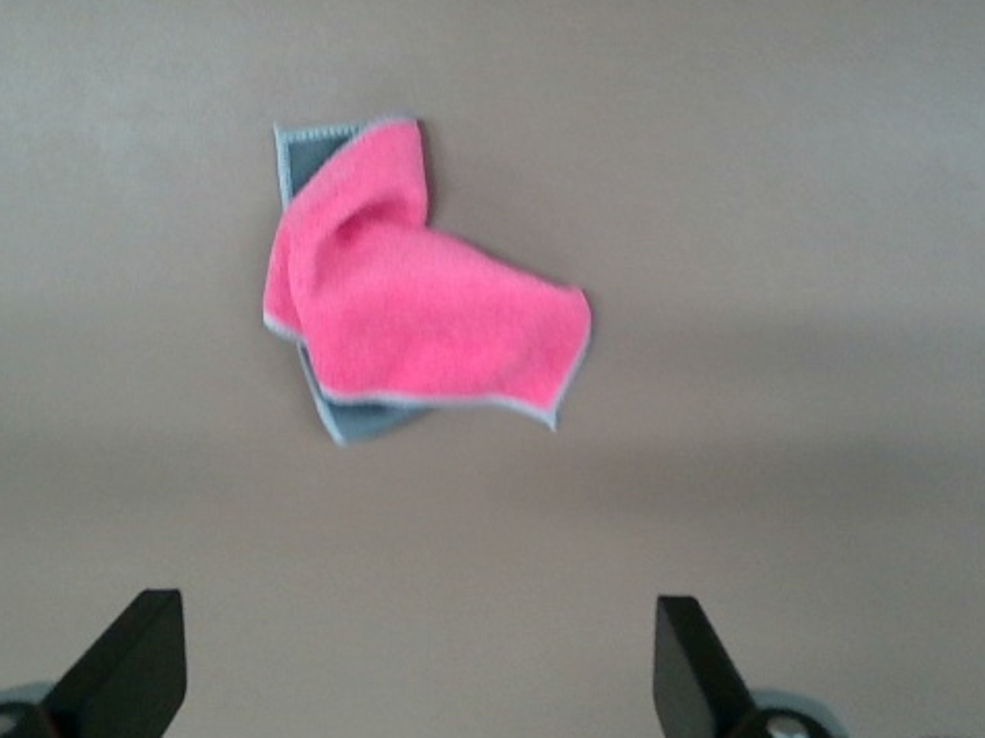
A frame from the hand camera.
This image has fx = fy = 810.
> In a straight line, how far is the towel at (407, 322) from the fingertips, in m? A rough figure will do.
0.27
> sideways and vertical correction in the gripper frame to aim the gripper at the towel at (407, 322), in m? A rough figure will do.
0.03 left; 0.03 up
